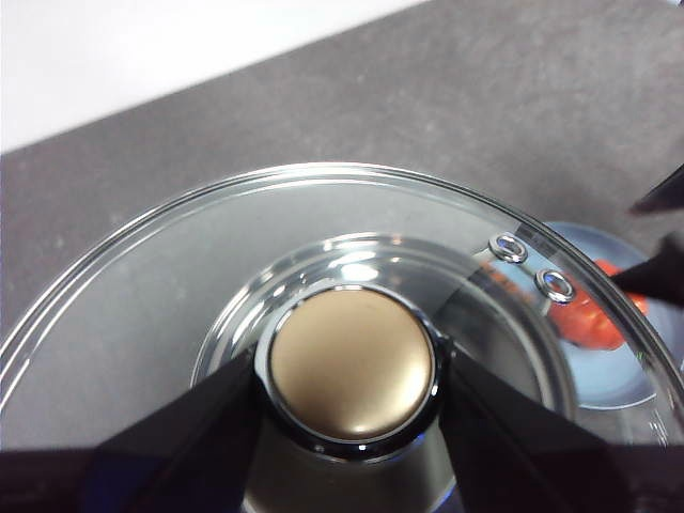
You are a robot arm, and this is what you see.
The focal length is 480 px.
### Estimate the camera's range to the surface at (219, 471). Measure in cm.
9.3 cm

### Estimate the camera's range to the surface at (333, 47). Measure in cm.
81.4 cm

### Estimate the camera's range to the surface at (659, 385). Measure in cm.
15.5 cm

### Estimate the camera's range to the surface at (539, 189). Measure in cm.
60.1 cm

